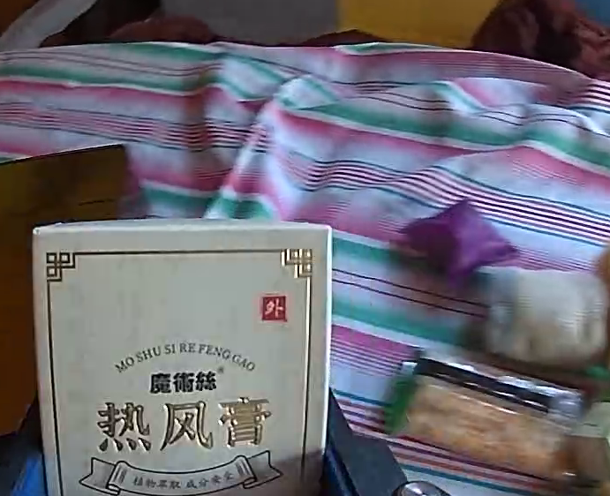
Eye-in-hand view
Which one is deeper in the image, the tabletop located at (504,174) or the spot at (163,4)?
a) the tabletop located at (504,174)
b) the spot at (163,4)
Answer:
b
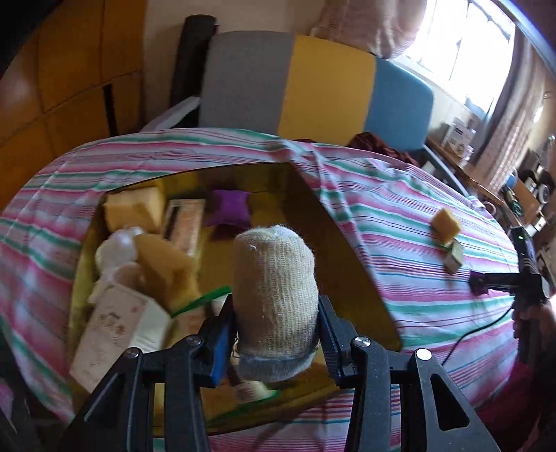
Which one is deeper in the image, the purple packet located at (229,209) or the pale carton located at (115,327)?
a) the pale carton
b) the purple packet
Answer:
b
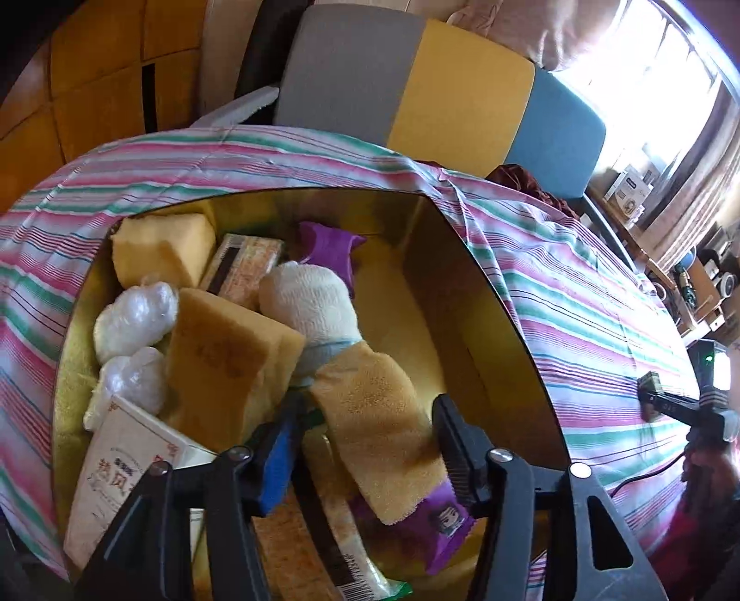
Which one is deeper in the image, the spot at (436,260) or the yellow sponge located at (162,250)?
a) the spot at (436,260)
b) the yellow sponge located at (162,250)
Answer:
a
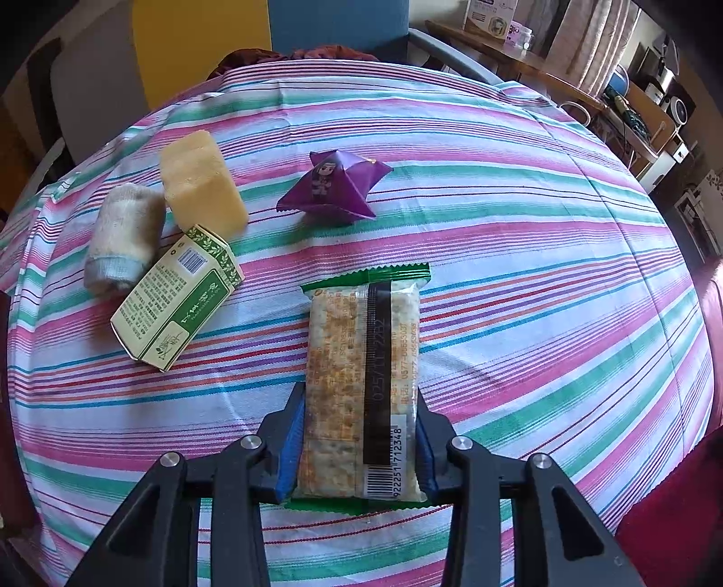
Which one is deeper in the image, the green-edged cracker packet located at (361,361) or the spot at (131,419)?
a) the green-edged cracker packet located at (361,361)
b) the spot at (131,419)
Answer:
b
